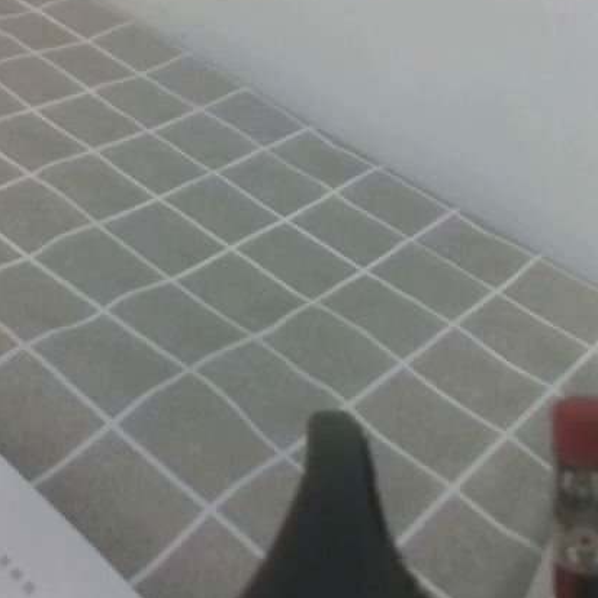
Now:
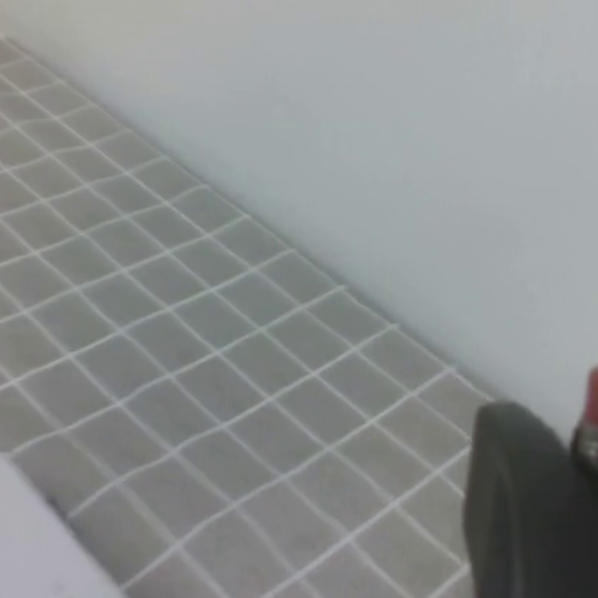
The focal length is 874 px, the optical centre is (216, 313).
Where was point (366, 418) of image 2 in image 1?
[357, 268]
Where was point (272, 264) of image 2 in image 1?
[223, 104]
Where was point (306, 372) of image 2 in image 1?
[276, 218]
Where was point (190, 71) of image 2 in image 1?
out of view
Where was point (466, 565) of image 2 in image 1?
[507, 432]
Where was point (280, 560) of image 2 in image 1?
[258, 436]
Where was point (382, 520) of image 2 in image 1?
[389, 383]
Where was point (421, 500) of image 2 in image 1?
[438, 357]
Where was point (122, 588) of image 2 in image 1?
[34, 483]
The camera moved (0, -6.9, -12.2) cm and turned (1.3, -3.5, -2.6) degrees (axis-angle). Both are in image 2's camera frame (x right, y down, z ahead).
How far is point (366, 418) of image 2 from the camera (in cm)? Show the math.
In image 1: (357, 268)
Lens distortion: small
Without the rotation = (357, 268) rotated by (-1.3, 3.5, 2.6) degrees = (414, 295)
Disparity in y = 295 - 418 = -123 px
Pixels from centre = 295 - 313 = -18 px
Depth = (focal length * move down - pixels from centre * move ahead) / disparity = (874 * (-6.9) - (-18) * (-12.2)) / (-123) = (-6030.6 - 219.6) / (-123) = -6250.2 / (-123) = 50.8 cm
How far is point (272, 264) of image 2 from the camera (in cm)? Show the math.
In image 1: (223, 104)
Lens distortion: small
Without the rotation = (223, 104) rotated by (-1.3, 3.5, 2.6) degrees = (285, 126)
Disparity in y = 126 - 264 = -138 px
Pixels from centre = 126 - 313 = -187 px
Depth = (focal length * move down - pixels from centre * move ahead) / disparity = (874 * (-6.9) - (-187) * (-12.2)) / (-138) = (-6030.6 - 2281.4) / (-138) = -8312 / (-138) = 60.2 cm
